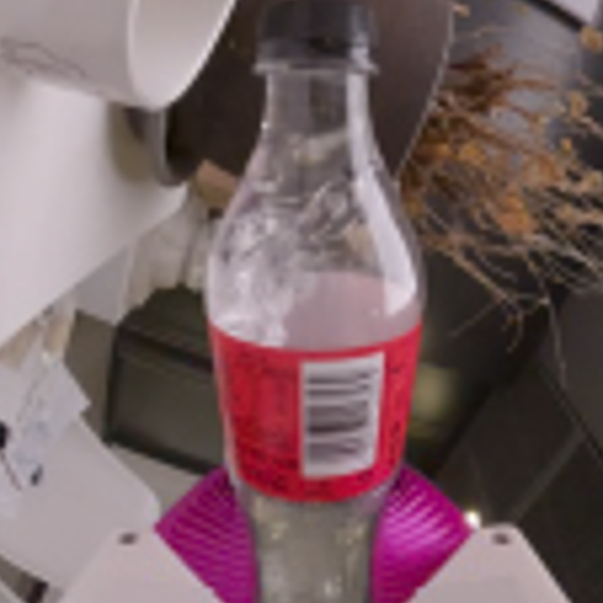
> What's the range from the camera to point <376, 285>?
3.5 inches
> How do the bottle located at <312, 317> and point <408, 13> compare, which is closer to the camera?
the bottle located at <312, 317>
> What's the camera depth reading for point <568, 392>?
93.6 inches
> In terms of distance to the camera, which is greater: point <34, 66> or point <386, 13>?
point <386, 13>
